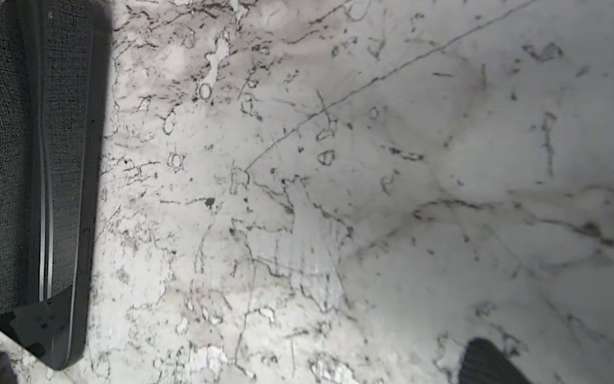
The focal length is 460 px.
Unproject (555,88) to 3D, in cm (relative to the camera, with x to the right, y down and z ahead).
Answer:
(5.5, -2.3, 11.7)

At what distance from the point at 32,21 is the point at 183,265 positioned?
118mm

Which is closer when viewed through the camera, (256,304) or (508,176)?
(508,176)

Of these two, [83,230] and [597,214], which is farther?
[83,230]

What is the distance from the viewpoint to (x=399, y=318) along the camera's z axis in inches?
5.42

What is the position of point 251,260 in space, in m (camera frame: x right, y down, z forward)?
(-0.019, 0.020, 0.154)

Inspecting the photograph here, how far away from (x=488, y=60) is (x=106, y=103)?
13.6 centimetres

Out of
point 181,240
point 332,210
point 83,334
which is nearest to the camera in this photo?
point 332,210

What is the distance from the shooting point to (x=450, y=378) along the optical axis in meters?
0.135

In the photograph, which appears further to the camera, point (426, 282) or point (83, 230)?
point (83, 230)

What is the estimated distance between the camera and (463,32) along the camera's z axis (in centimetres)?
12.3

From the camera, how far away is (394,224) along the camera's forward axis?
13.5 cm

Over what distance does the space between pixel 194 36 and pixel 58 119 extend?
0.070m

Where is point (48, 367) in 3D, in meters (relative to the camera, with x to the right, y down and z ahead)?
(-0.110, 0.070, 0.191)

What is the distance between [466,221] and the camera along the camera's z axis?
12.8cm

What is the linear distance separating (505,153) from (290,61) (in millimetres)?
61

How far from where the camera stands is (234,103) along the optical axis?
150 millimetres

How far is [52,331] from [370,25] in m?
0.168

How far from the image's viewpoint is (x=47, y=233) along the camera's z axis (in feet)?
0.602

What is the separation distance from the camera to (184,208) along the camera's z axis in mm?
163

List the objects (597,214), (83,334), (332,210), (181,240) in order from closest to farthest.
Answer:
(597,214), (332,210), (181,240), (83,334)

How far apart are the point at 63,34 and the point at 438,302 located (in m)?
0.159

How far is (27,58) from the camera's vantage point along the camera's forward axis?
0.179 m
